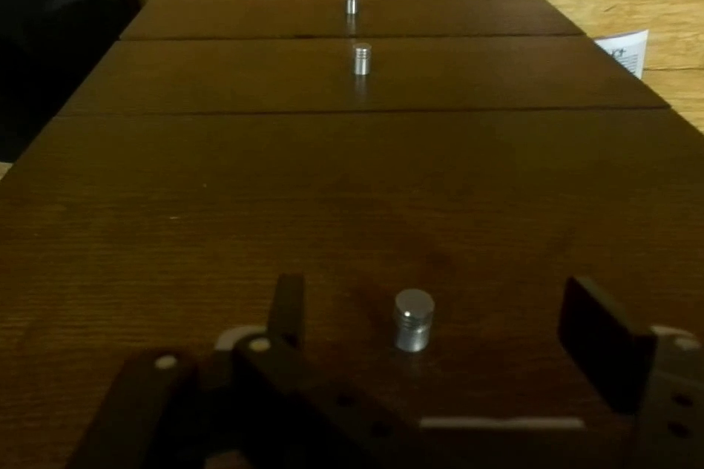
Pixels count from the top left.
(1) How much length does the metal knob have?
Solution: 2.0 centimetres
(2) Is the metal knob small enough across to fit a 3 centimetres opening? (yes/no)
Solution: yes
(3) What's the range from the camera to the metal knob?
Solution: 16.5 centimetres
